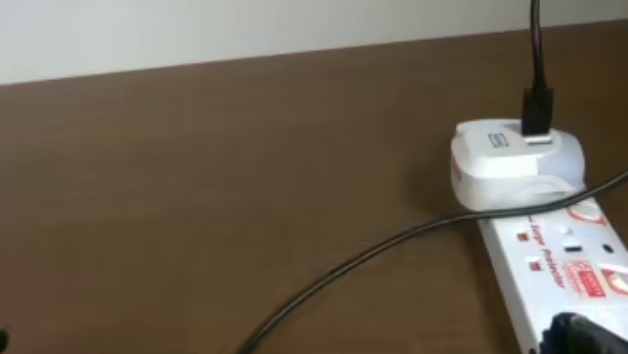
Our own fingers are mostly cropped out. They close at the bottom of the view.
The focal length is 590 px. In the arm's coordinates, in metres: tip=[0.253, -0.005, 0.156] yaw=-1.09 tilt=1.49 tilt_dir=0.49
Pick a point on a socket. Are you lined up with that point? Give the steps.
Socket: at (583, 277)
Spot straight below the gripper: below the picture
Error right in the picture ≈ 0.138 m
Error up in the picture ≈ 0.147 m
Picture right, in the arm's axes = (cos(yaw), sin(yaw)) = (cos(-1.09), sin(-1.09)) = (0.462, -0.887)
Picture up, in the arm's axes = (-sin(yaw), cos(yaw)) = (0.887, 0.462)
Move = error right * picture right + error up * picture up = 0.138 * (0.462, -0.887) + 0.147 * (0.887, 0.462) = (0.194, -0.054) m
Target = tip + move = (0.253, -0.005) + (0.194, -0.054) = (0.447, -0.059) m
Length of the move = sqrt(0.194^2 + (-0.054)^2) = 0.201 m
Lined up (within 0.02 m)? 0.201 >= 0.02, so no
